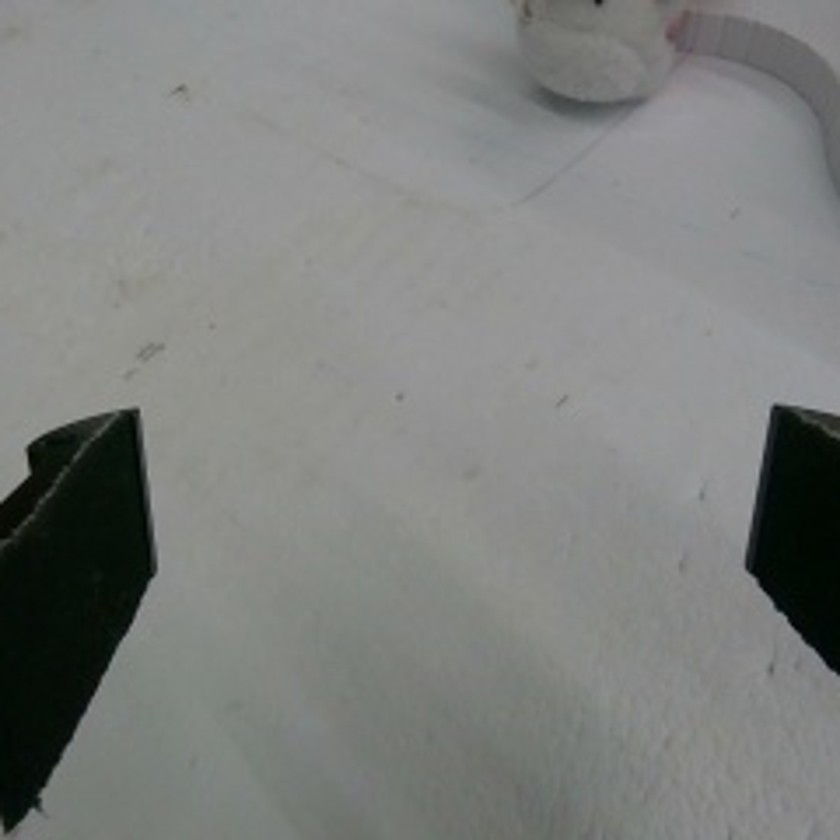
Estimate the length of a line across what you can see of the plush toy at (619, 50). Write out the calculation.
True span ≈ 5.1 cm
Opposite edges: (523, 50), (673, 50)
Span in the image = 673 - 523 = 150 px
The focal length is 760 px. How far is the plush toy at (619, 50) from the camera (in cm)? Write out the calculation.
Distance = focal length × true span / span in the image = 760 × 5.1 / 150 = 25.8 cm
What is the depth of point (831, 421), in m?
0.092
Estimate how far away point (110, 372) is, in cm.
23.5
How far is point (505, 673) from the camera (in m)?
0.166
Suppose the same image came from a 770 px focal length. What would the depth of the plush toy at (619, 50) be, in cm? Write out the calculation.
Distance = focal length × true span / span in the image = 770 × 5.1 / 150 = 26.2 cm
